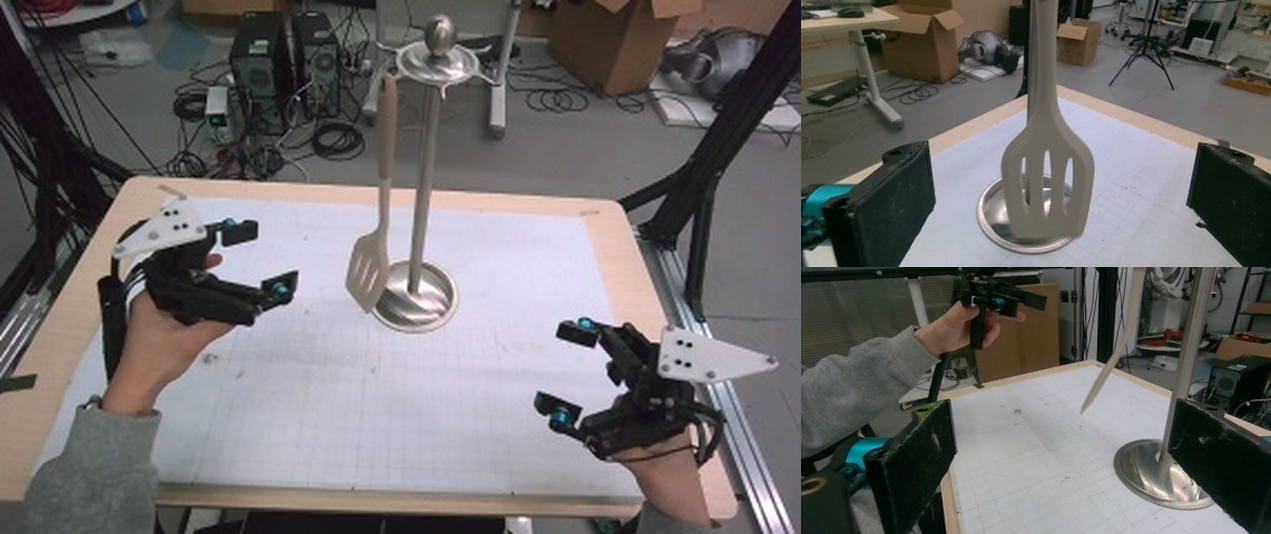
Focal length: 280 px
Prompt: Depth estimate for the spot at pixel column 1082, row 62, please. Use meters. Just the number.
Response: 2.83

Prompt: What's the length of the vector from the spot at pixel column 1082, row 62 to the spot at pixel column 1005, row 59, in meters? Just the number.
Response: 0.83

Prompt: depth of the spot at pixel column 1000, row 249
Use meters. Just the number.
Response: 0.33

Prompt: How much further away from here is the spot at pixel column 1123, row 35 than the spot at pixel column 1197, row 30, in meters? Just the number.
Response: 0.50

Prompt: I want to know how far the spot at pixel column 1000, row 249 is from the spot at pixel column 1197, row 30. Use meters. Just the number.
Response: 3.75

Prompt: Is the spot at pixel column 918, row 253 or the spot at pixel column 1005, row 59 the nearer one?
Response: spot at pixel column 918, row 253

